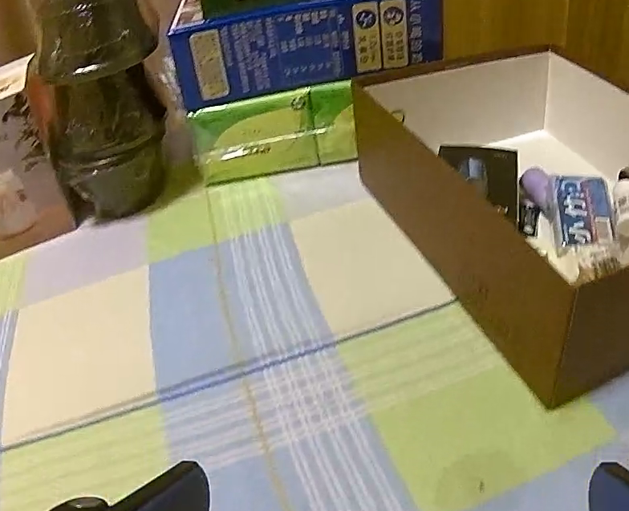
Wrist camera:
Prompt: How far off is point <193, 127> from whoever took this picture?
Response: Roughly 62.9 centimeters from the viewpoint.

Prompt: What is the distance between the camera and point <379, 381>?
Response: I'd say 43.3 centimeters.

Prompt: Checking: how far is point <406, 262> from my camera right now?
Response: Approximately 53.4 centimeters.

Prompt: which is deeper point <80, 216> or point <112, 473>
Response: Point <80, 216>, it's more distant.

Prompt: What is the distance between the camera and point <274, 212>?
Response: It's roughly 62.1 centimeters from the lens.

